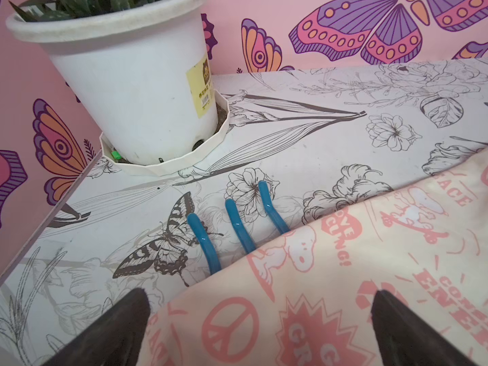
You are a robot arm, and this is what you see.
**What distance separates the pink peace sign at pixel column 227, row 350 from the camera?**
The picture puts the pink peace sign at pixel column 227, row 350 at a depth of 12.0 centimeters.

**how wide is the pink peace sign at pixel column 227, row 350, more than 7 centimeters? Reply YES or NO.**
NO

